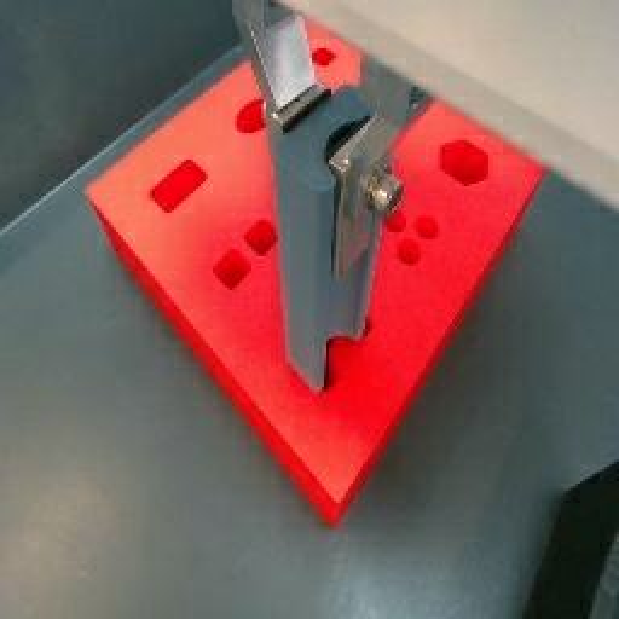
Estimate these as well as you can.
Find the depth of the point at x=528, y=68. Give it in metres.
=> 0.061 m
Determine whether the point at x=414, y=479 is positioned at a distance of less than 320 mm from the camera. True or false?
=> true
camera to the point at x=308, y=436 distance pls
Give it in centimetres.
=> 18.1 cm
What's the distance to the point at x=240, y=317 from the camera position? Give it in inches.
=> 8.2 in
